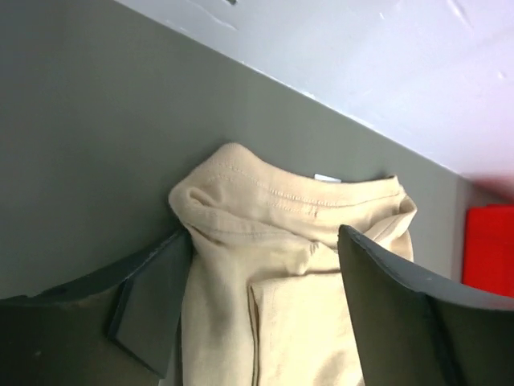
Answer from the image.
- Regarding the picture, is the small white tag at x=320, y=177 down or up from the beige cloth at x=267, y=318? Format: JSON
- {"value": "up"}
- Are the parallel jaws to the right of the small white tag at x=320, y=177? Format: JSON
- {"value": false}
